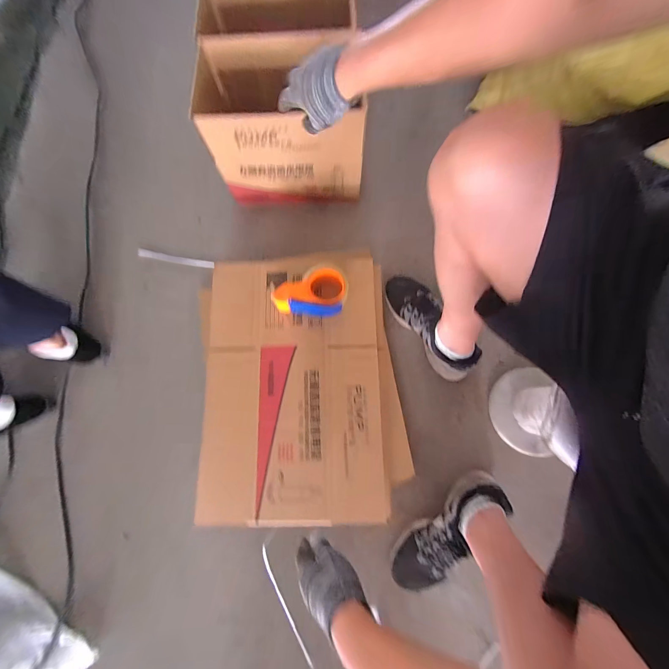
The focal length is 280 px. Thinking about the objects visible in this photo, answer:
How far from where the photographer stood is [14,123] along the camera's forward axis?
3.142 feet

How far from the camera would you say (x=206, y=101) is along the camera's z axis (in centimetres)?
73.9

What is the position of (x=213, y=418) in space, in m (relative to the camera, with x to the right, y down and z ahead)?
(-0.243, 0.168, 0.562)

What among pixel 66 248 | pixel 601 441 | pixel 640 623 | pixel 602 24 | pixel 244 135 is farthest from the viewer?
pixel 66 248

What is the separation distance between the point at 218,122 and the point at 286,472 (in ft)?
2.378

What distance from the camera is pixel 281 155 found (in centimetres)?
65.3

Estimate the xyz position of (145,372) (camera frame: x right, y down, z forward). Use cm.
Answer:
(-51.5, 10.4, 76.5)

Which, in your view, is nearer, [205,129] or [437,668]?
[437,668]

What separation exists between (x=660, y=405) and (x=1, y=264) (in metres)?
1.547

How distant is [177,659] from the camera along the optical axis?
61.0cm

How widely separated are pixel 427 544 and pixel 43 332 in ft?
3.071

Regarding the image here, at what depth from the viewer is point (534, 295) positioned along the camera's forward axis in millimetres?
349

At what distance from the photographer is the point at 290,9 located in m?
0.727

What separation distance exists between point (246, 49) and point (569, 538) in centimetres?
102.9

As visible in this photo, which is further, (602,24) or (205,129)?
(205,129)

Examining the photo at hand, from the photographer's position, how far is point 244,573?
66.5 cm

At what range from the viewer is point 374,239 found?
791mm

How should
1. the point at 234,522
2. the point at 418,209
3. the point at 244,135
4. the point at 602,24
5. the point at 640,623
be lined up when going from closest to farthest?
the point at 602,24
the point at 640,623
the point at 234,522
the point at 244,135
the point at 418,209

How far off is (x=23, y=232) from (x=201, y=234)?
66.2cm

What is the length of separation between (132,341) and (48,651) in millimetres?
670

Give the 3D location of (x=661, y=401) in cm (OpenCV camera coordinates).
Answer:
(28.1, 5.7, 24.2)

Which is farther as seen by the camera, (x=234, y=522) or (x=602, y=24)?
(x=234, y=522)

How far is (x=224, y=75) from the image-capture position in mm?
679
